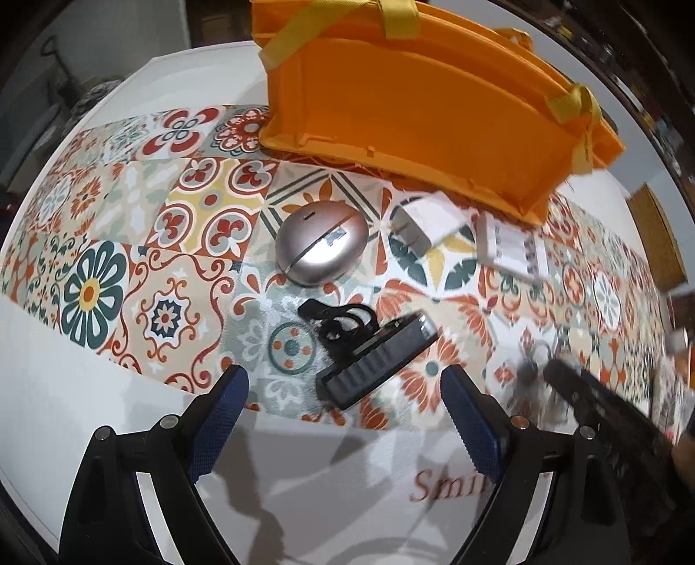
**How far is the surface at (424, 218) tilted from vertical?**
89°

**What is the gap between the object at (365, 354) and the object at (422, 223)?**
5.1 cm

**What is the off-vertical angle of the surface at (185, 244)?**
90°

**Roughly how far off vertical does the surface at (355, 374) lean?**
85°

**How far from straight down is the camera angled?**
23°

